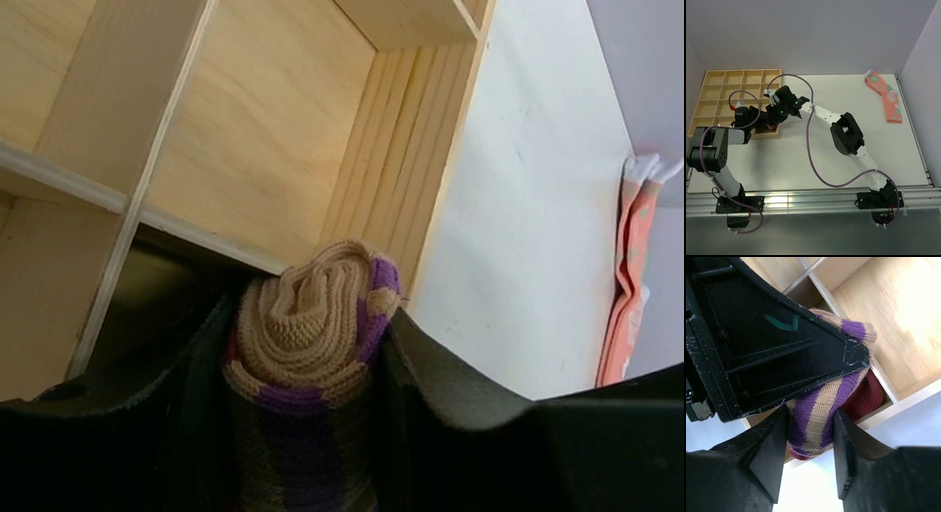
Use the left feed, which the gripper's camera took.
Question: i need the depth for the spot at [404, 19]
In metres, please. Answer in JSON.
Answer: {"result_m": 0.197}

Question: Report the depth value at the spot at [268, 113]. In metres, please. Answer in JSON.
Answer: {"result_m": 0.182}

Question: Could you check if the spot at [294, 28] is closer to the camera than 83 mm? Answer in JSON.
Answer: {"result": false}

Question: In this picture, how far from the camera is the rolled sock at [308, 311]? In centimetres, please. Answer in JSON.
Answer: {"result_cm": 11.9}

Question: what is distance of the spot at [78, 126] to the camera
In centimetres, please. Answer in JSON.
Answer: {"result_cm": 11.6}

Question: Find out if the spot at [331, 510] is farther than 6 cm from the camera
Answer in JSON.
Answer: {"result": true}

